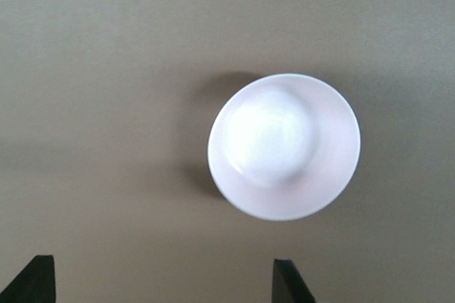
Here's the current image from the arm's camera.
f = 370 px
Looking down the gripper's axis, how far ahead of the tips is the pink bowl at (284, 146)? approximately 17.4 cm
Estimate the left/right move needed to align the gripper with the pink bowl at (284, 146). 9.7 cm right
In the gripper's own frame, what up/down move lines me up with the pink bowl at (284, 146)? 4.1 cm up
